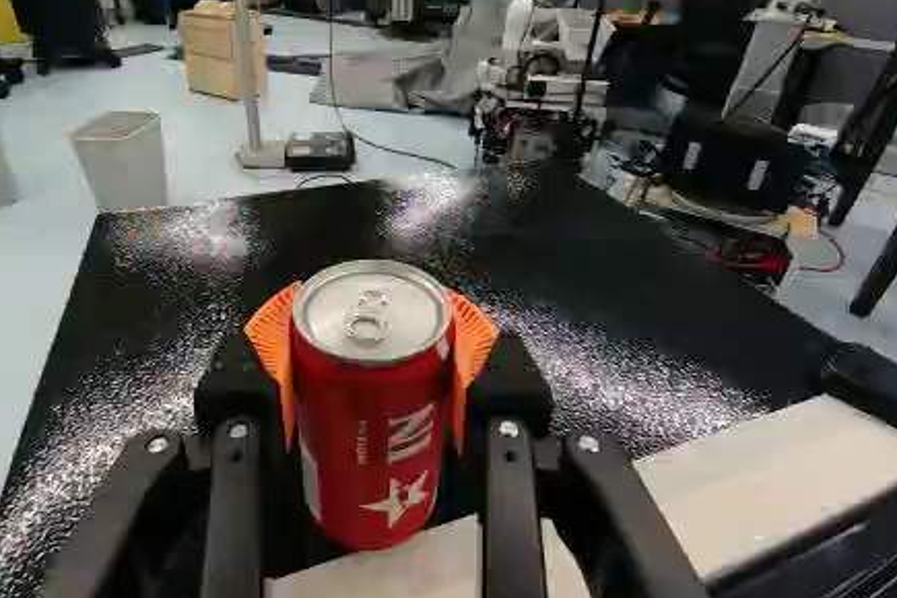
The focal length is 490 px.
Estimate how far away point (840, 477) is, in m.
0.22
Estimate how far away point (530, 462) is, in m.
0.12
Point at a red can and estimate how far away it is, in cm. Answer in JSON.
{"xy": [378, 423], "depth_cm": 15.8}
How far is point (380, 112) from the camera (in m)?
3.37
